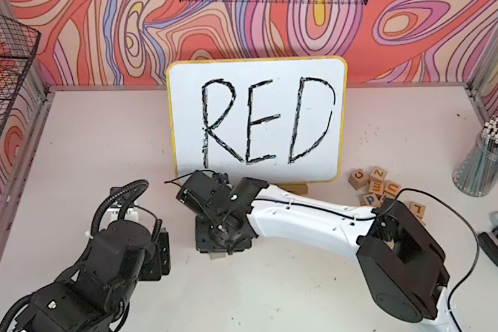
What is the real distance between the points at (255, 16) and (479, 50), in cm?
59.5
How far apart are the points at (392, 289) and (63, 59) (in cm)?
99.1
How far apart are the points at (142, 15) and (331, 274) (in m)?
0.726
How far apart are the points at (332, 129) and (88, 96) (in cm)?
68.8
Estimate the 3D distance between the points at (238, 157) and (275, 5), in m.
0.394
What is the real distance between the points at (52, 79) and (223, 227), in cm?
79.4
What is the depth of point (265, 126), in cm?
92.2
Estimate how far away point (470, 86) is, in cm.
124.8
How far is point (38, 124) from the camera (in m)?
1.178
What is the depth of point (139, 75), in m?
1.235
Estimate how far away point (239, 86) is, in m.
0.882
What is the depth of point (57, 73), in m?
1.226
